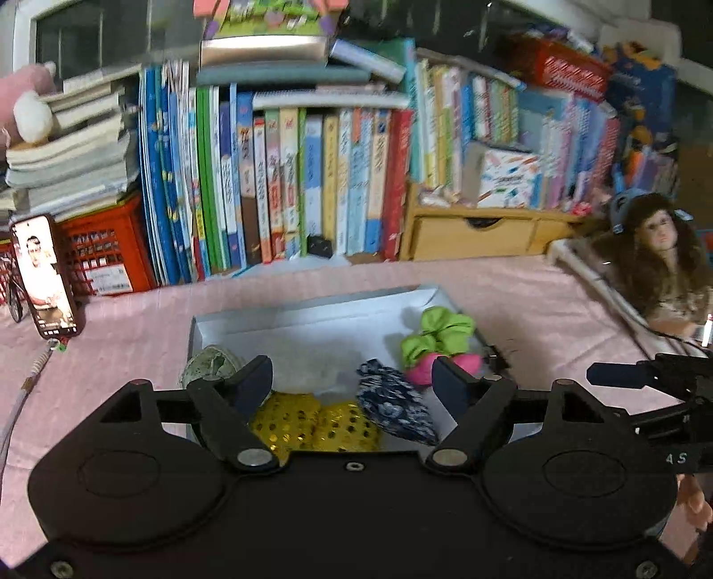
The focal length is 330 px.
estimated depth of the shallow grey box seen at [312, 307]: 370mm.
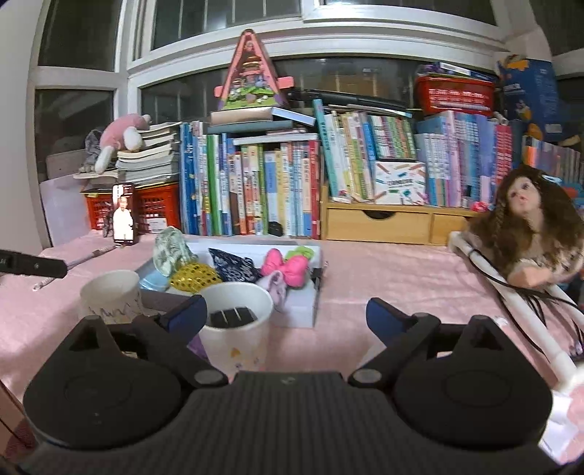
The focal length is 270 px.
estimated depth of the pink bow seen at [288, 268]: 376mm.
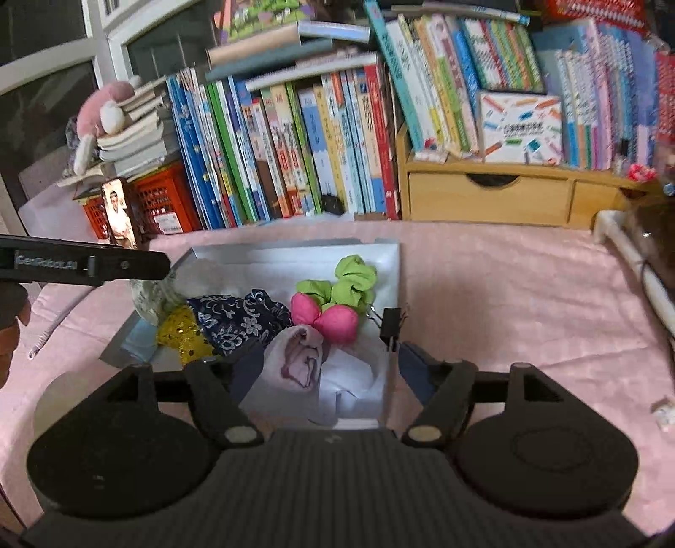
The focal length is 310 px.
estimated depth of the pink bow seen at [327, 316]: 255mm.
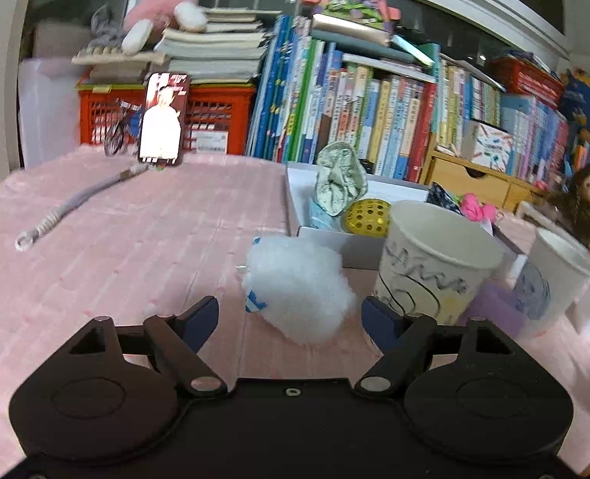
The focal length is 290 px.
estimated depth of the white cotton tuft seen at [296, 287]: 156mm.
